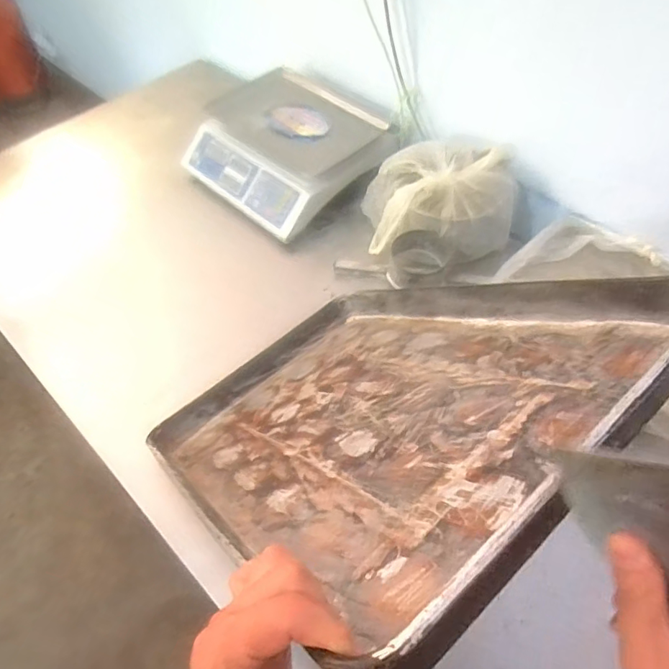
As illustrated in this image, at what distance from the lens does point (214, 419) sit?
78.4 centimetres

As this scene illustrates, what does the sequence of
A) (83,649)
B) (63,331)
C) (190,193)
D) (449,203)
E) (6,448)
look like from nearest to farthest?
(449,203) < (63,331) < (190,193) < (83,649) < (6,448)

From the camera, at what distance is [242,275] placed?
1.051 metres

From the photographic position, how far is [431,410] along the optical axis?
1.701 ft

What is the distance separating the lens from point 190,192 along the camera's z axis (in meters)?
1.098

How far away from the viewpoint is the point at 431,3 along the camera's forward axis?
0.914 metres

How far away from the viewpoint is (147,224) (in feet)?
3.627

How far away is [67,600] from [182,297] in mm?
949

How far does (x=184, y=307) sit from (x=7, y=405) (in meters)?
1.004

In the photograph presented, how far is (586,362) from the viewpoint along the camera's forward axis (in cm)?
46.3

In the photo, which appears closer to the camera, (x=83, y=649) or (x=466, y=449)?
(x=466, y=449)

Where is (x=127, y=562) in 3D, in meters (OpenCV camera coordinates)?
(-0.557, 0.614, 1.401)

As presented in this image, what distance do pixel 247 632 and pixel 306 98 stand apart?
105.5 centimetres

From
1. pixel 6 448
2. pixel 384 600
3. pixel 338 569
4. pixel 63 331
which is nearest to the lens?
pixel 384 600

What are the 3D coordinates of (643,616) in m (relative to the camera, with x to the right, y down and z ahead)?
(0.164, 0.150, 0.276)

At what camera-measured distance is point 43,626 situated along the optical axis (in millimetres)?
1362

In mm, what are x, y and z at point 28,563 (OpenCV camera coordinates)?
(-847, 634, 1439)

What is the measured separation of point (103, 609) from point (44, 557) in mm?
241

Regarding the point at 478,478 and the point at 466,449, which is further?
the point at 466,449

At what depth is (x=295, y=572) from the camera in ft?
0.945

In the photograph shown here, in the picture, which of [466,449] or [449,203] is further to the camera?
[449,203]

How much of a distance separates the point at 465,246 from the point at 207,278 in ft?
1.681

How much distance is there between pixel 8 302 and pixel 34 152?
1.328ft
